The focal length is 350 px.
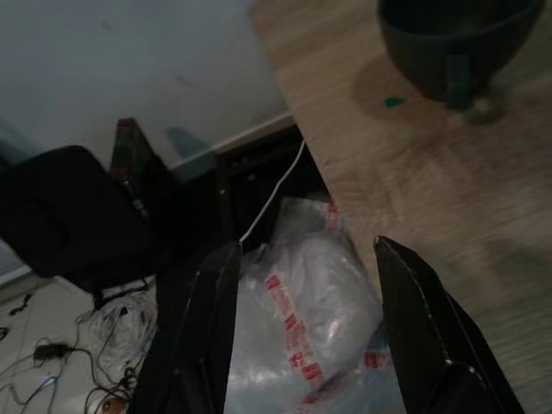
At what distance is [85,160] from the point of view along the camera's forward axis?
81.7cm

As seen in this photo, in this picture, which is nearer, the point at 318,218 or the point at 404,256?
the point at 404,256

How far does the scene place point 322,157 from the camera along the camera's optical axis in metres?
0.26

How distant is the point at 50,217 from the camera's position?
2.984 feet

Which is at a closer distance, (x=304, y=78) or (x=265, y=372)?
(x=304, y=78)

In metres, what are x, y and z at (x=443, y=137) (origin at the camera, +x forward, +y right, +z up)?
(0.235, 0.109, 0.044)

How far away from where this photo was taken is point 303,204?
99.9cm

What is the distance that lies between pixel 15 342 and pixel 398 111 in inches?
55.06

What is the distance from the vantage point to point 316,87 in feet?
1.01

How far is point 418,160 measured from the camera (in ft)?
0.75

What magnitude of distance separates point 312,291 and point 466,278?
0.53m

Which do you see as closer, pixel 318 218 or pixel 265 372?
pixel 265 372

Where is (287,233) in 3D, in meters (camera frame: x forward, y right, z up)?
(0.956, 0.020, -0.079)

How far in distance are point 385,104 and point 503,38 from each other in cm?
9.0

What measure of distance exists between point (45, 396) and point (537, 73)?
51.24 inches

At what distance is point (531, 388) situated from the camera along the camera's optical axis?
0.453 feet

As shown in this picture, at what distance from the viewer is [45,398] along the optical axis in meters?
0.99

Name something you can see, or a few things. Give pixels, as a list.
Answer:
- crumpled clear plastic bag (297,314)
- cup (454,43)
